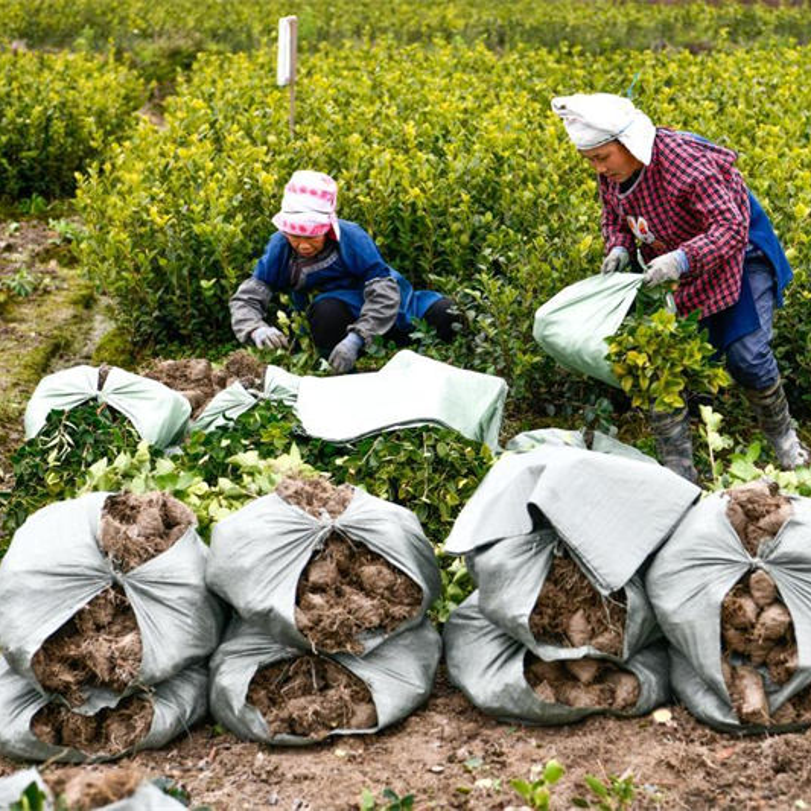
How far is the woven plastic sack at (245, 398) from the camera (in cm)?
451.2
